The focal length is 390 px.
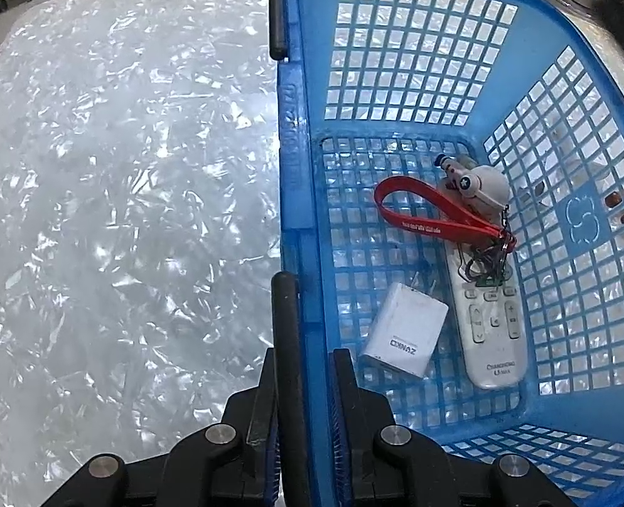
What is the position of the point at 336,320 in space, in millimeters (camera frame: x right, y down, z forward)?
(14, 40, 228)

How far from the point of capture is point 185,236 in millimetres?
245

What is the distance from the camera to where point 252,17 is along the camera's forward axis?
0.333m

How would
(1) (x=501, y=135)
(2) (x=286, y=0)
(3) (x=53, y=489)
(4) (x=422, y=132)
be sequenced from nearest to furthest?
(2) (x=286, y=0), (3) (x=53, y=489), (1) (x=501, y=135), (4) (x=422, y=132)

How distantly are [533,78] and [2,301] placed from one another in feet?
1.342

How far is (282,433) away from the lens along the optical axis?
0.268 feet

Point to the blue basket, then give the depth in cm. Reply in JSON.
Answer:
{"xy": [597, 480], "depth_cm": 10.4}

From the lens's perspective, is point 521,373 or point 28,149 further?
point 28,149

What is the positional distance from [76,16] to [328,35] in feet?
1.169

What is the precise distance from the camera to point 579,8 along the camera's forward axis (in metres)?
1.276

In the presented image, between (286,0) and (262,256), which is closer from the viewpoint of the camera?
(286,0)

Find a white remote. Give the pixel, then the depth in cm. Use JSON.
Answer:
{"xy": [490, 329], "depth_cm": 20.7}

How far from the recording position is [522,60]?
207mm

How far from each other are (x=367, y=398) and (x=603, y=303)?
16.8 cm

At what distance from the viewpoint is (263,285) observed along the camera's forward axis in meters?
0.237

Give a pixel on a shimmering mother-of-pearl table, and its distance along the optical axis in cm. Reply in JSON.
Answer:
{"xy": [82, 196], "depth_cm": 25.0}

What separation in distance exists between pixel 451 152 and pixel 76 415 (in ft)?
1.070

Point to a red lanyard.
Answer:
(420, 218)

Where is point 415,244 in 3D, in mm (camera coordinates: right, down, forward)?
(69, -6, 250)

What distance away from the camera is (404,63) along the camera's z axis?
229 millimetres

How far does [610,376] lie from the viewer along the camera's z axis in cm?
15.4

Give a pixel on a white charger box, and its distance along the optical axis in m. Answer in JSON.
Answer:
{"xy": [405, 332], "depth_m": 0.203}
